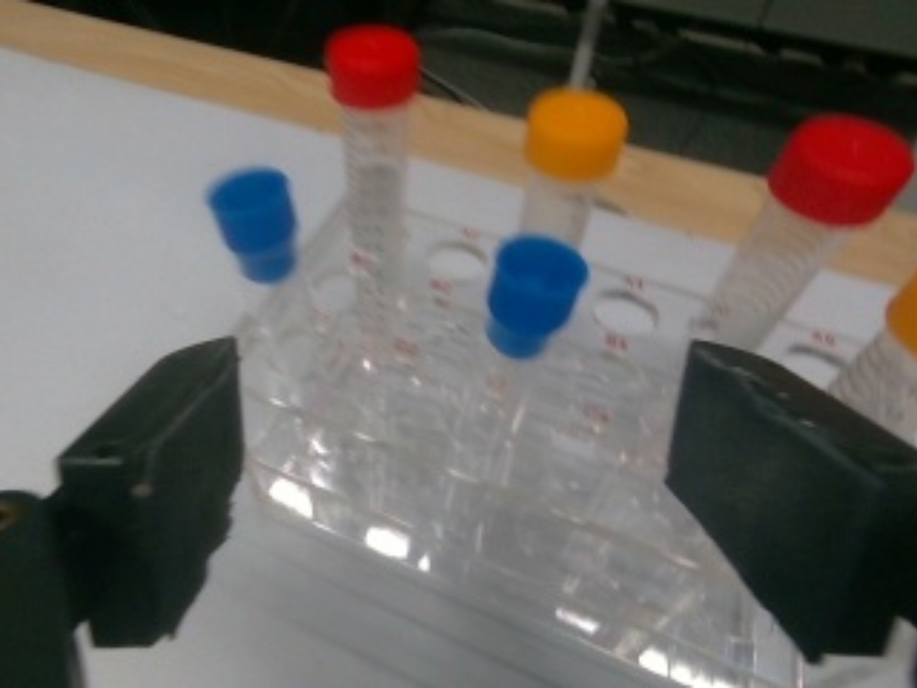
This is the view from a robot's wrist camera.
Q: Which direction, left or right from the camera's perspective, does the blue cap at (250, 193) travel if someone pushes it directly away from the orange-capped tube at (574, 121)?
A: left
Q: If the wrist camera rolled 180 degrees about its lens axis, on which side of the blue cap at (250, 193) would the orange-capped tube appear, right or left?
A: left
